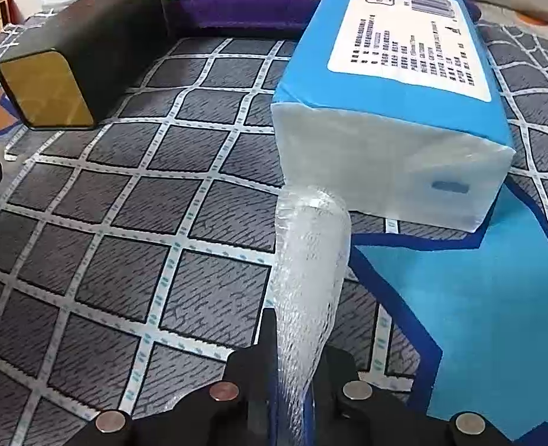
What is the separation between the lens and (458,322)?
0.119m

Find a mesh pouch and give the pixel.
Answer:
[310, 262]

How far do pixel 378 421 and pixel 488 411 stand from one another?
66mm

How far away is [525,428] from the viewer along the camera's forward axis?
8.9cm

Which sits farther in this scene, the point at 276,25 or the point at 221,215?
the point at 276,25

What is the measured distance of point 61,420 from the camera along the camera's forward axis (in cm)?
10.9

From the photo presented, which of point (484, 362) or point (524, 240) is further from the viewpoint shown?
point (524, 240)

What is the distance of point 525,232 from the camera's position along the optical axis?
0.139 metres

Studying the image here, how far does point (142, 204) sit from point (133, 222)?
11 mm

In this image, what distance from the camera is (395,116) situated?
0.362 feet

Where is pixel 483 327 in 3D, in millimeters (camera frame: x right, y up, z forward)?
(78, -39, 116)

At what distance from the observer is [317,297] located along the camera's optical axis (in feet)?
0.353

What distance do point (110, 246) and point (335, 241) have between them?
3.98 inches

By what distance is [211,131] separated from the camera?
19.6cm

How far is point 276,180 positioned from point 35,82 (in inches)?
6.71

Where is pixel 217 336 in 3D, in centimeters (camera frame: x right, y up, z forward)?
(-2.1, -4.1, 12.6)

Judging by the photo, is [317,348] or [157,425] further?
[317,348]

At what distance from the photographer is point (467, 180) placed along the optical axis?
4.73 inches
